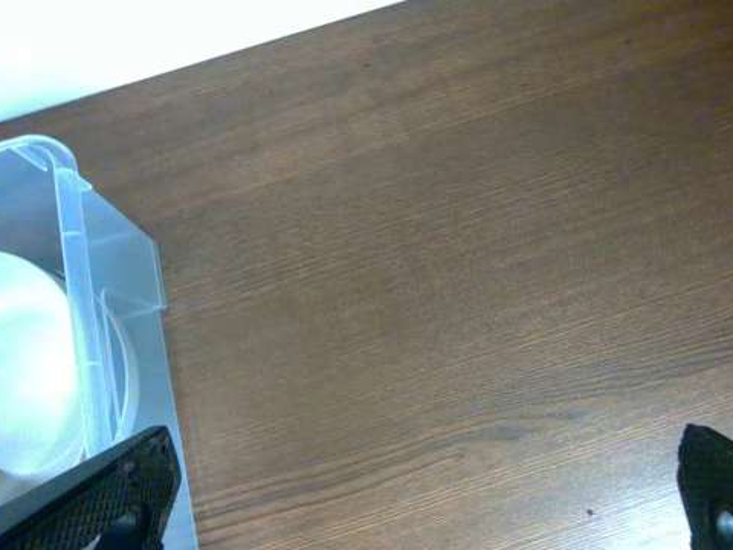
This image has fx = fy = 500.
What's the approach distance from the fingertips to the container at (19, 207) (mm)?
About 260 millimeters
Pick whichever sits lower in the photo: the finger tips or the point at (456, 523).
The point at (456, 523)
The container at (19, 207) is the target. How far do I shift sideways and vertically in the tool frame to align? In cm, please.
28.2 centimeters to the left; 3.0 centimeters down
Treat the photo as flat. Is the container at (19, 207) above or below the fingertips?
Above
